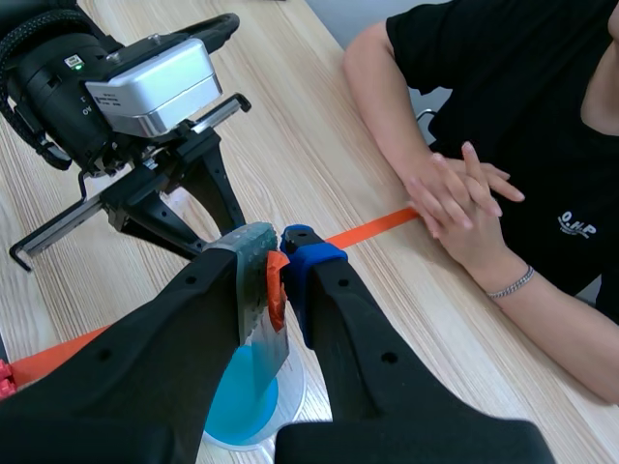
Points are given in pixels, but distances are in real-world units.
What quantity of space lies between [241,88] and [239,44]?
10.5 centimetres

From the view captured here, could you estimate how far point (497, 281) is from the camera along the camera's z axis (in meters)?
0.493

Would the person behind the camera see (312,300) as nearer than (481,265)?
Yes

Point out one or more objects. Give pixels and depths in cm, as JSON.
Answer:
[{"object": "blue liquid", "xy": [237, 407], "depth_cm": 33.1}]

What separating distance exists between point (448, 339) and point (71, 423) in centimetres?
47.7

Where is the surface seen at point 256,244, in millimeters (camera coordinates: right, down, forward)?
(-17, 4, 112)

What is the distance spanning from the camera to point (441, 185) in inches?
19.34

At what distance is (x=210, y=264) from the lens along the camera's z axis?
0.308ft

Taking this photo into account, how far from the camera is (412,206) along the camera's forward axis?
0.557 metres

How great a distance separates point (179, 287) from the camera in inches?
3.34

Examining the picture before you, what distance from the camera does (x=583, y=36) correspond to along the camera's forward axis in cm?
46.9

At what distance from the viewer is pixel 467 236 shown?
0.483 metres

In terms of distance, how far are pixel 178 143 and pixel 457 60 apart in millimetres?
491

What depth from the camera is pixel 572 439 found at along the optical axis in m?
0.455

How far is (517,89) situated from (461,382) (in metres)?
0.399

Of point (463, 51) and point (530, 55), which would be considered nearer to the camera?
point (530, 55)

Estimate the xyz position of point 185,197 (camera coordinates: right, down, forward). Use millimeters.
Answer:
(-148, -37, 429)

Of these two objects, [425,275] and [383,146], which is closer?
[425,275]
